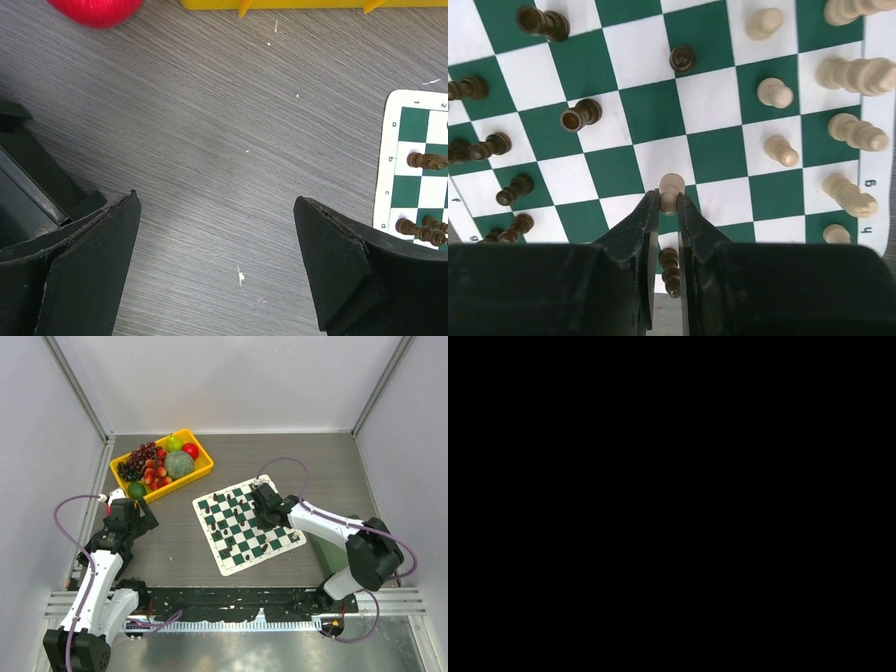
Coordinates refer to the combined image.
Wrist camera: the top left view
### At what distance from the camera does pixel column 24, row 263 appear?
Roughly 6.3 centimeters.

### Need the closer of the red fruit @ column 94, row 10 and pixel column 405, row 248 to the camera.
It looks like pixel column 405, row 248 is nearer.

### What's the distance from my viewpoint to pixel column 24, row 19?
Its depth is about 21.3 centimeters.

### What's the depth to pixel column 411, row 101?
That's 29.2 centimeters.

